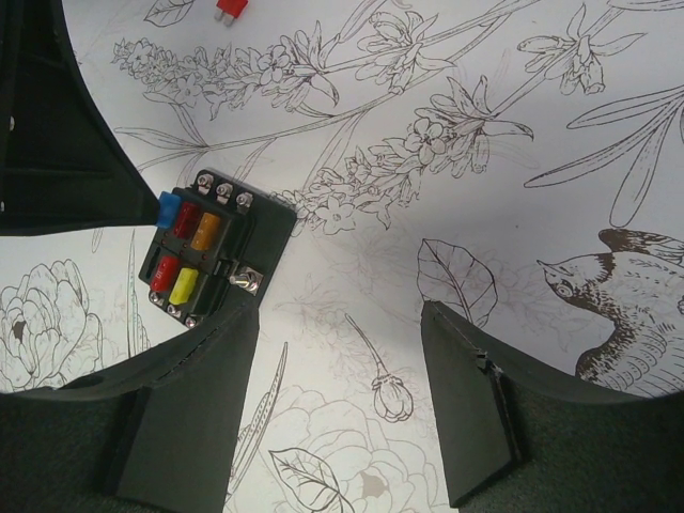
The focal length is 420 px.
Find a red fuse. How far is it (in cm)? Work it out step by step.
Pixel: (165, 277)
Edges: (158, 292), (173, 256)
Apparent size = sqrt((173 - 158)^2 + (292 - 256)^2) = 39 px
Physical size ≈ 2.1 cm
Depth = focal length * physical size / apparent size = 420 * 2.1 / 39 = 22.6 cm
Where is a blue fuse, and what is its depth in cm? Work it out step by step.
Pixel: (169, 202)
Edges: (167, 227), (171, 193)
Apparent size = sqrt((171 - 167)^2 + (227 - 193)^2) = 34 px
Physical size ≈ 1.8 cm
Depth = focal length * physical size / apparent size = 420 * 1.8 / 34 = 22.2 cm
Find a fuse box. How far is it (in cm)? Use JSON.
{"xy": [221, 235], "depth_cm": 21.1}
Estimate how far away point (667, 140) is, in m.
0.16
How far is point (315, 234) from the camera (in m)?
0.22
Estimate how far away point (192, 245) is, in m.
0.21
